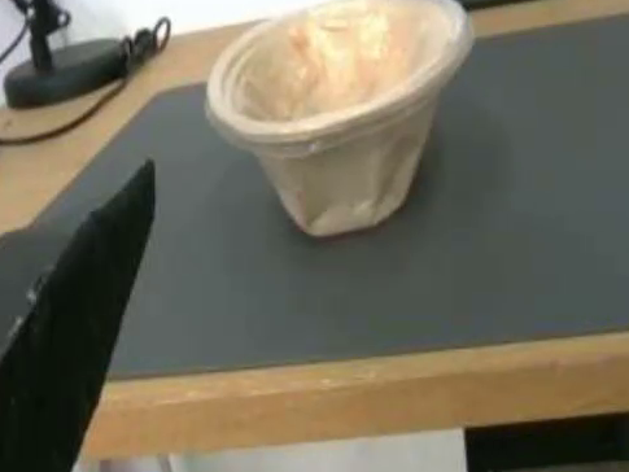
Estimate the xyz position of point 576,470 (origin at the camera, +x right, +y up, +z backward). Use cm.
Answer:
(52.0, -34.8, -123.9)

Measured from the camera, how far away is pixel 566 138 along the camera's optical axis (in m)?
0.393

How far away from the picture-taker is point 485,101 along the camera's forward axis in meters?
0.465

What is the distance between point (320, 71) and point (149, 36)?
43.6cm

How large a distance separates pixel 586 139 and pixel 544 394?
0.176 m

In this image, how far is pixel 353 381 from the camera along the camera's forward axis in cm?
27.1

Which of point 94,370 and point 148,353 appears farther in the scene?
point 148,353

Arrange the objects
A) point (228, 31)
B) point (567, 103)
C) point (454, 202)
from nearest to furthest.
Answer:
point (454, 202) < point (567, 103) < point (228, 31)

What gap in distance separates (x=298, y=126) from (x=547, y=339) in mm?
128

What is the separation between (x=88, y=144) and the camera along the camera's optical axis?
569 mm

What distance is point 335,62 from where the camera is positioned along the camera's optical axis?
0.440 m

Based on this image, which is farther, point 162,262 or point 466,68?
point 466,68

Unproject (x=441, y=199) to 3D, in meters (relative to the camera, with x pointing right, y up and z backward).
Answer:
(0.075, 0.016, -0.367)

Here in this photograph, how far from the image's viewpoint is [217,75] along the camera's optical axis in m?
0.367

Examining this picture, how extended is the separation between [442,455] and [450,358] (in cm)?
96.3

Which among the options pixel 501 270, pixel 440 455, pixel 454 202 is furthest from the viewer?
pixel 440 455

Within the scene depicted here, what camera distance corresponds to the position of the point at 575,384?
256mm

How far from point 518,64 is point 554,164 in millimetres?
167

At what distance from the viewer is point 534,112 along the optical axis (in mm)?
435

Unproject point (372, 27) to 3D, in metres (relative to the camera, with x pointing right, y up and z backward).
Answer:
(0.041, 0.110, -0.440)

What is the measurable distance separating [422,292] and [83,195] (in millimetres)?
279

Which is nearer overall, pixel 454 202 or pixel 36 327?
pixel 36 327

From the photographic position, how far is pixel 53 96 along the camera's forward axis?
70.9 cm
